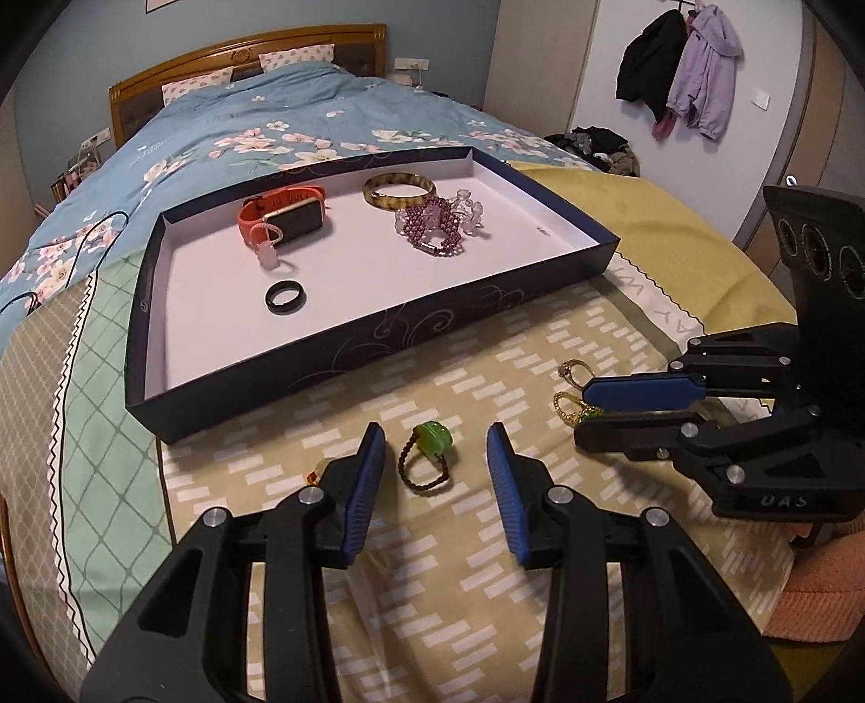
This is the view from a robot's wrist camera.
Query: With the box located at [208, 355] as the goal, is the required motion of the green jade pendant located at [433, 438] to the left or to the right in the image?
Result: Left
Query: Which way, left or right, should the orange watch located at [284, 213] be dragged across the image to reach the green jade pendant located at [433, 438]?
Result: Right
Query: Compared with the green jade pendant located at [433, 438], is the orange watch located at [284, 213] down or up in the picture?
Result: Up
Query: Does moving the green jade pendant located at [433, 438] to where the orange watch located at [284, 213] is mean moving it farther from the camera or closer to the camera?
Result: Farther
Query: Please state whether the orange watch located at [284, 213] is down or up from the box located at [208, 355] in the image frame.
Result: Up
